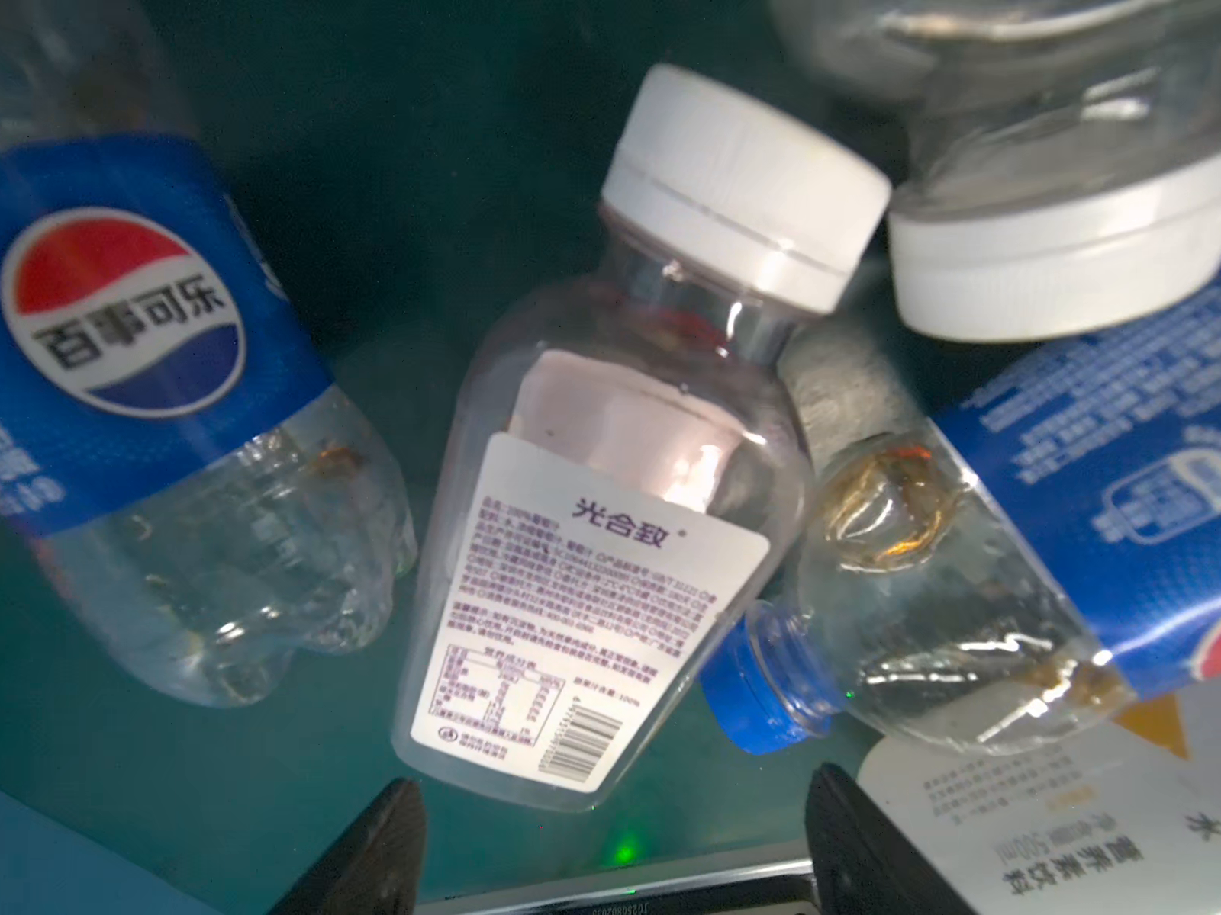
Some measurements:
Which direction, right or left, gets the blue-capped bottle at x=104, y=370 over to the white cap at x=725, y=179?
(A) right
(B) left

(A) right

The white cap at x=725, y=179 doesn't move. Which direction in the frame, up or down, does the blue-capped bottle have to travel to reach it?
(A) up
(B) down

(A) up

